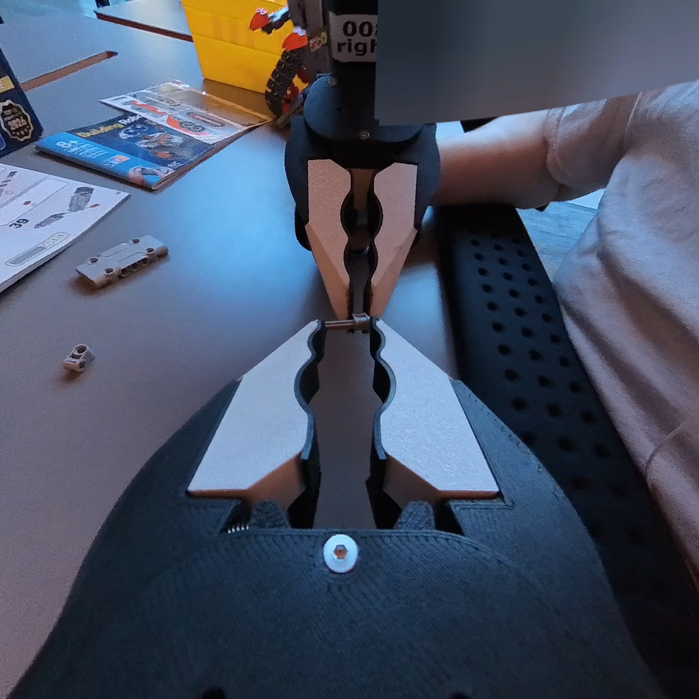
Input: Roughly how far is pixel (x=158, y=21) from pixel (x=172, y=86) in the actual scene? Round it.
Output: ~40 centimeters.
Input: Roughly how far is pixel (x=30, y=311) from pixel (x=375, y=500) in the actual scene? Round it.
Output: ~24 centimeters.
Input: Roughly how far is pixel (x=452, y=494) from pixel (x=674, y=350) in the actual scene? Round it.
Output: ~21 centimeters.
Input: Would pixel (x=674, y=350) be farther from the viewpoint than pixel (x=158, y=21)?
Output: No.
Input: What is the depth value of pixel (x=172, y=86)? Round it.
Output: ~43 centimeters.
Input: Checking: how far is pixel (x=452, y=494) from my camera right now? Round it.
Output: ~6 centimeters.
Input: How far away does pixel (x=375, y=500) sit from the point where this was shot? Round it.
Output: ~16 centimeters.
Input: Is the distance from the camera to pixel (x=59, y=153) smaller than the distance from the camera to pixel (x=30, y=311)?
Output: No.
